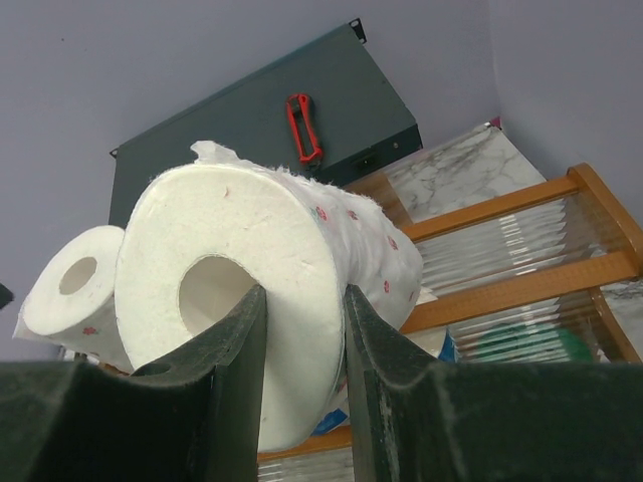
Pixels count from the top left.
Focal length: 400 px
Q: How far sideways must you move the gripper to be aligned with the white paper towel roll @ (67, 306) (mm)? Roughly is fine.
A: Approximately 200 mm to the left.
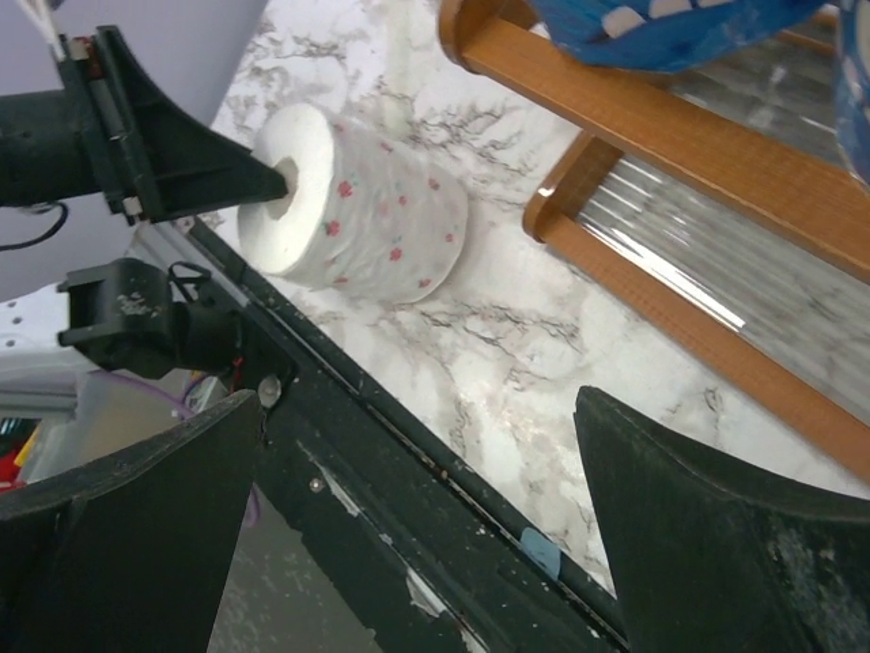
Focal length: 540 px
Q: How far sideways must you move the gripper to be aligned with the blue-wrapped roll @ (642, 34) (mm)? Roughly is fine.
A: Approximately 65 mm to the right.
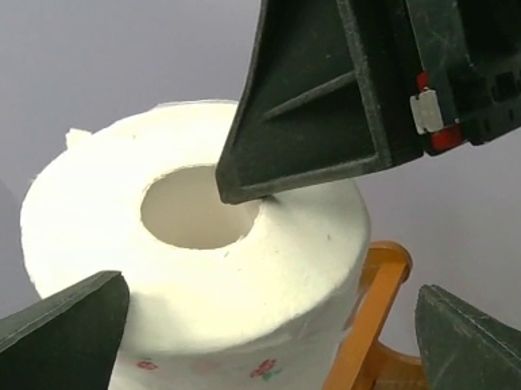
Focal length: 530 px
Q: How far sideways must you move the gripper to be aligned with the white paper towel roll @ (243, 290) (mm)? Roughly is fine.
A: Approximately 4 mm to the left.
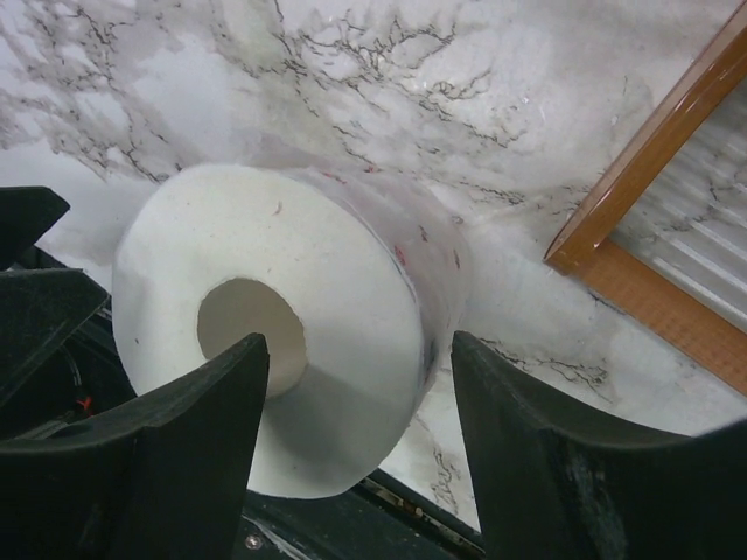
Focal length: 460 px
Q: How far sideways must you move the gripper to be aligned with the white paper towel roll @ (237, 251) (mm)? Roughly is fine.
A: Approximately 35 mm to the left.
